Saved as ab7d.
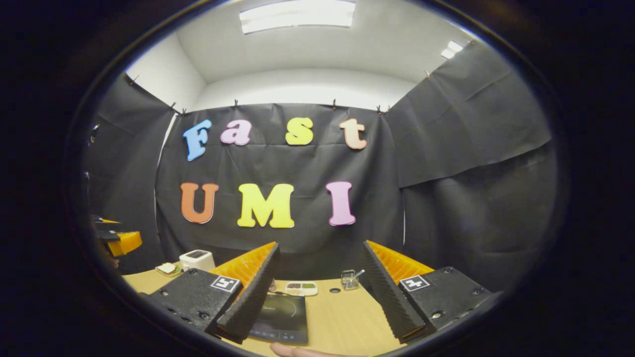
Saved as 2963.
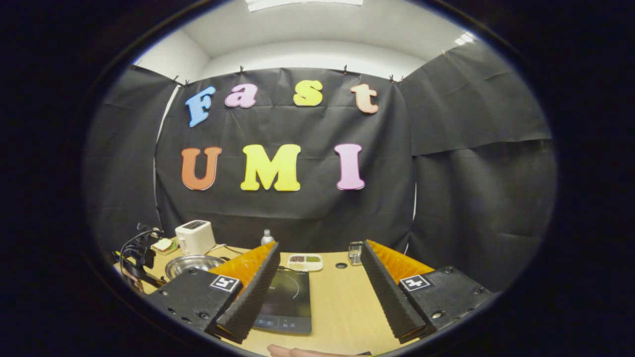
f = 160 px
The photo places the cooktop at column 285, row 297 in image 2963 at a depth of 1.2 feet.
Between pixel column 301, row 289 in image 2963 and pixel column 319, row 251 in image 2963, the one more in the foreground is pixel column 301, row 289 in image 2963.
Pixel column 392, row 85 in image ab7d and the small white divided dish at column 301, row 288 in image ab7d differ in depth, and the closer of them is the small white divided dish at column 301, row 288 in image ab7d.
